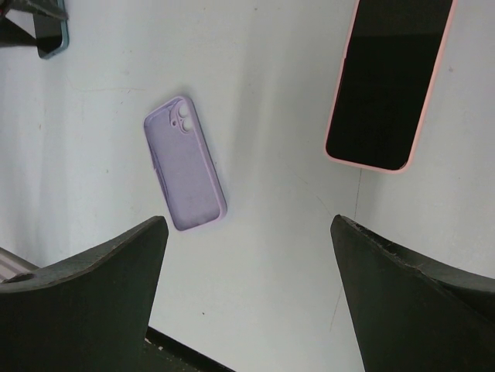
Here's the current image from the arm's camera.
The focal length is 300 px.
Keeping the gripper fixed, which way in the image must the pink-cased phone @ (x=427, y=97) be moved to line up with it: left or right? -> left
Which side should the gripper move toward to increase its distance from the phone case @ (x=182, y=164)? -> right
The pink-cased phone is fixed. To meet it, should the phone case @ (x=182, y=164) go farther from the camera or closer to the camera? Reply with one of those two words. -> closer
If the phone case @ (x=182, y=164) is your reference, is the pink-cased phone up or down in this image? -> up
